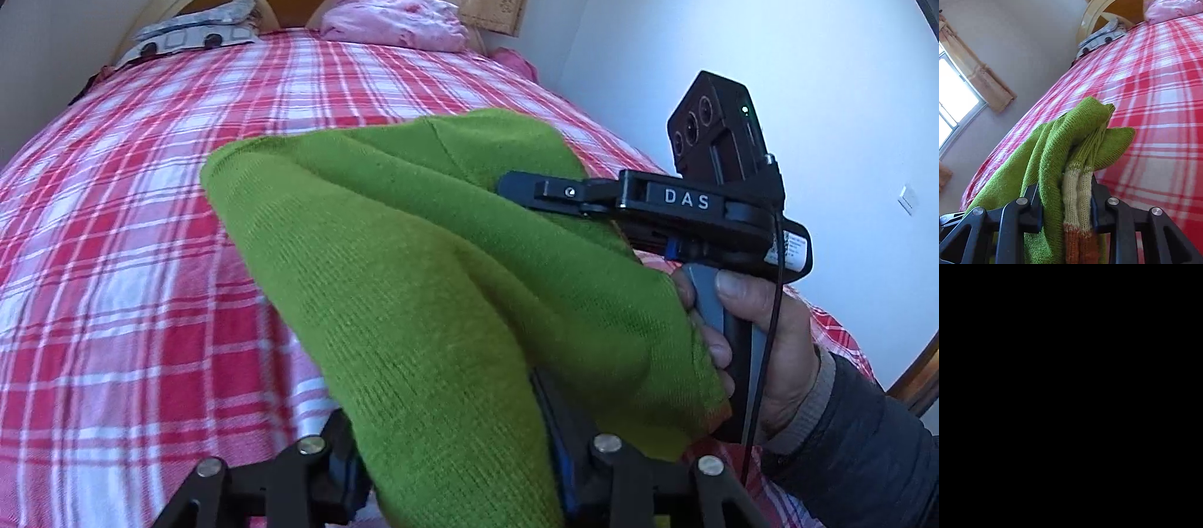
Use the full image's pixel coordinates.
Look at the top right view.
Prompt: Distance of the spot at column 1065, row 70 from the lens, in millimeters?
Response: about 2091mm

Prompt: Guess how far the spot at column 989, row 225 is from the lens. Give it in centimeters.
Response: about 6.0cm

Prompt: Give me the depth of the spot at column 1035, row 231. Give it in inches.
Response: about 2.6in

